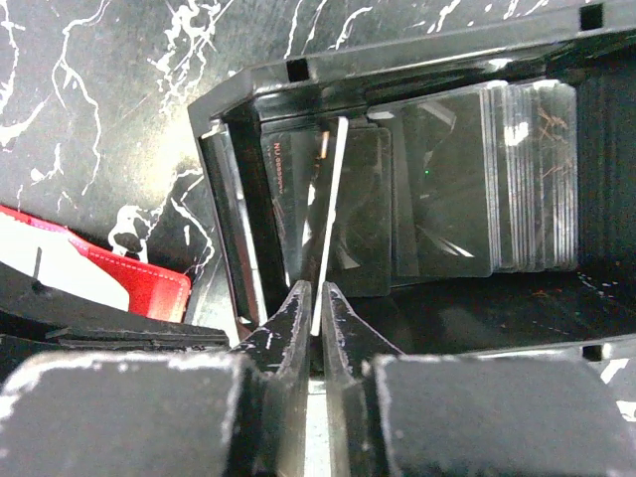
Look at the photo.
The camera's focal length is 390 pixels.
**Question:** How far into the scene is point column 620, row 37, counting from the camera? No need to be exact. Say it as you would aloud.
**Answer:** Twelve centimetres.

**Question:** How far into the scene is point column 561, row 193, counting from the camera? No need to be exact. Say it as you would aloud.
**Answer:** Eighteen centimetres.

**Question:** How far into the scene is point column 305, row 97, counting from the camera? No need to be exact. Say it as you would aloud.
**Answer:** Fourteen centimetres.

